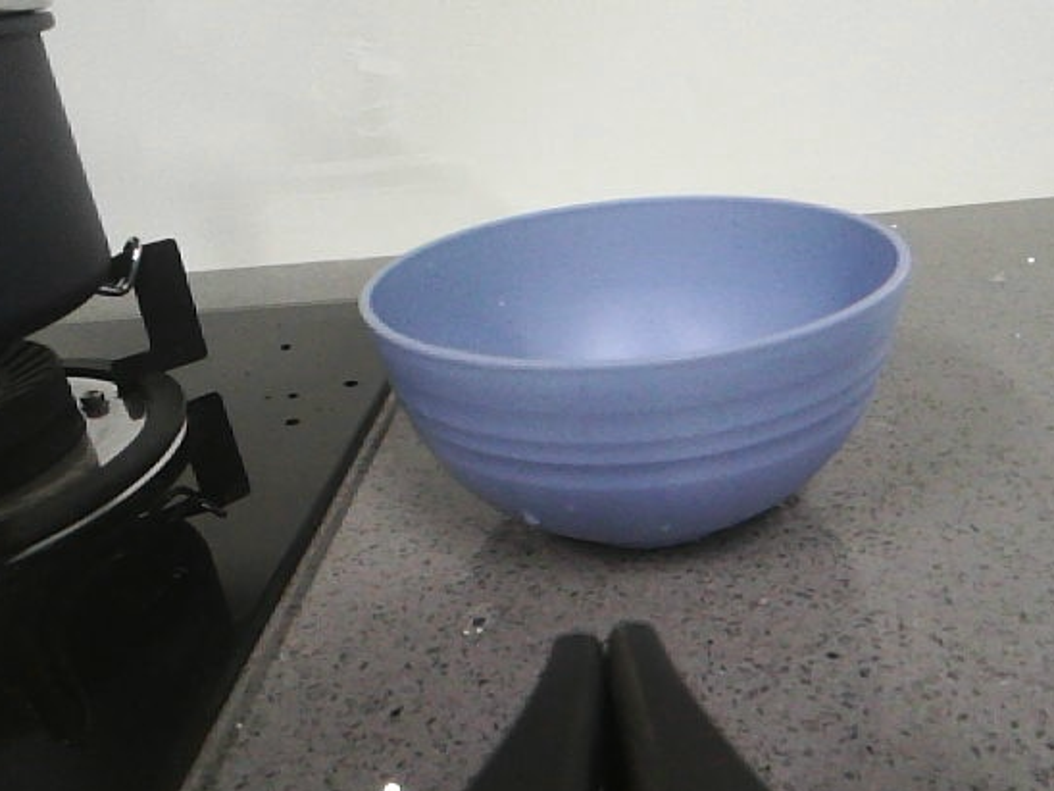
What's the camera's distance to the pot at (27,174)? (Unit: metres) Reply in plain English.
From where the picture was taken, the pot at (27,174) is about 0.272 metres away.
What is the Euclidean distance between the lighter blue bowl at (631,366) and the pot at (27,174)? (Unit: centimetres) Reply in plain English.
Measured in 3D, the distance from the lighter blue bowl at (631,366) to the pot at (27,174) is 19.7 centimetres.
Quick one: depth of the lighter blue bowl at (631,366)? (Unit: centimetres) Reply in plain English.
The camera sees the lighter blue bowl at (631,366) at a depth of 19.5 centimetres.
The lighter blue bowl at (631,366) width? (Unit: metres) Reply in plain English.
The width across the lighter blue bowl at (631,366) works out to 0.121 metres.
